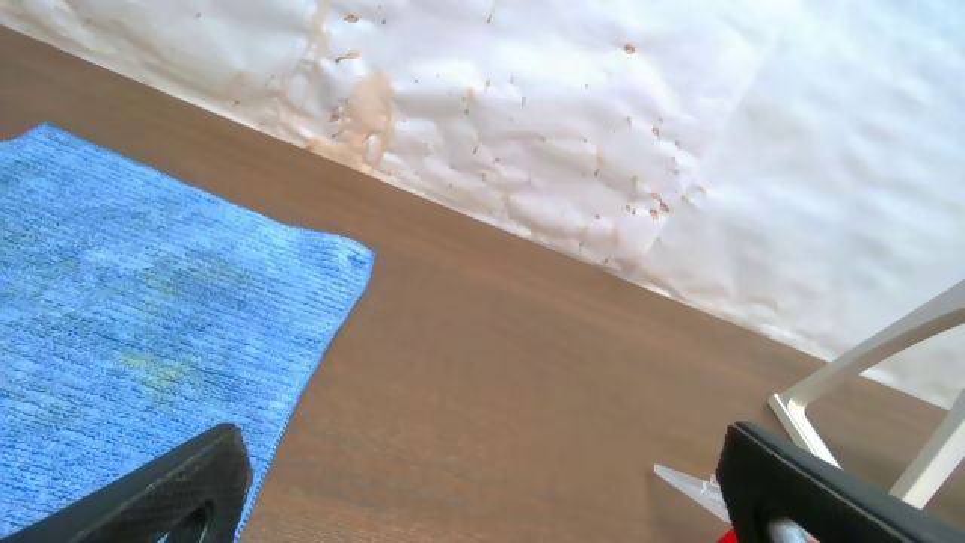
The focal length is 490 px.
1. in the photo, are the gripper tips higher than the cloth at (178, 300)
No.
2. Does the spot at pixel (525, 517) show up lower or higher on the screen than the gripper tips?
The spot at pixel (525, 517) is lower in the image.
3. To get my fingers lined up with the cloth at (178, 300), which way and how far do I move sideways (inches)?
The lateral move that lines the hand up with the cloth is 7.9 inches left.
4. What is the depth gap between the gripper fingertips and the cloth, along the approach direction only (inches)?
The forward offset of the cloth from the gripper's fingertips along the gripper's pointing direction is 7.4 inches.
